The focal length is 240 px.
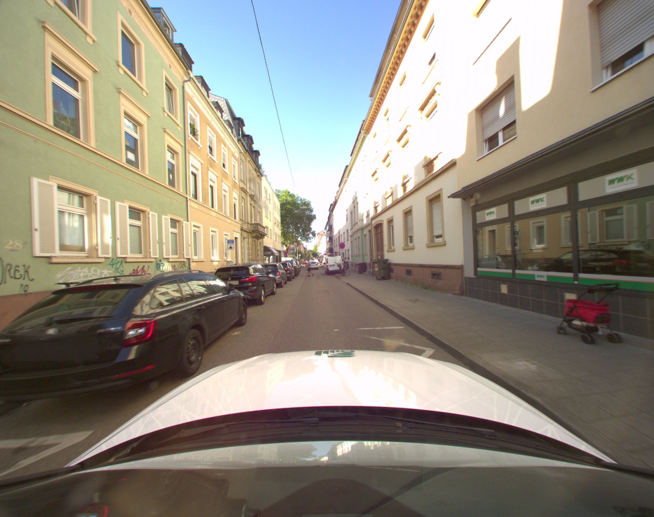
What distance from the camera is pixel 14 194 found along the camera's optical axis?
548 centimetres

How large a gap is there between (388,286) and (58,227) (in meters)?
11.6

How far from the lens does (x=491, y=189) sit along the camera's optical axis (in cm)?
686

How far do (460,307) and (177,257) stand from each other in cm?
1263

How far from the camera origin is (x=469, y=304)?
6.88 meters

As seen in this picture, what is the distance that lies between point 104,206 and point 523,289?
40.1 feet

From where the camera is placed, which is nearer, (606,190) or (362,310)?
(606,190)

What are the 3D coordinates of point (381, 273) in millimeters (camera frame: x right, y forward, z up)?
(3153, 15520, -1022)

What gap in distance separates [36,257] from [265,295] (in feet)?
19.5

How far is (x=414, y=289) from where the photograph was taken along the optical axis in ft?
33.8

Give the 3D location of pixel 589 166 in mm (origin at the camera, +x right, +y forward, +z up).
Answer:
(4635, 4403, 1609)

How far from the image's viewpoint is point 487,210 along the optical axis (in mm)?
7043

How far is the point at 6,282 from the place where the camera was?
526 centimetres

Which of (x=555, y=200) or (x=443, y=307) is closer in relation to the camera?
(x=555, y=200)

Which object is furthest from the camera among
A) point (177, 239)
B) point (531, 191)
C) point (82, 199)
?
point (177, 239)

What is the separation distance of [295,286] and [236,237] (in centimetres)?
933

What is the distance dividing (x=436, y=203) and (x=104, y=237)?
1190 centimetres

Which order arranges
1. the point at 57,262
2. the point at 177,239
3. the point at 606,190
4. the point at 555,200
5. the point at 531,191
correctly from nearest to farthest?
the point at 606,190 < the point at 555,200 < the point at 531,191 < the point at 57,262 < the point at 177,239

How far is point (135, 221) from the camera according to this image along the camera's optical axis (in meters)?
9.48

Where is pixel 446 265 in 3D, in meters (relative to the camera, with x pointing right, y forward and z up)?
(4.26, 9.09, -0.30)

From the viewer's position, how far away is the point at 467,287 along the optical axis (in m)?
8.08

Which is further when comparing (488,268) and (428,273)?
(428,273)

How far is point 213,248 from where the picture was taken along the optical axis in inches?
665
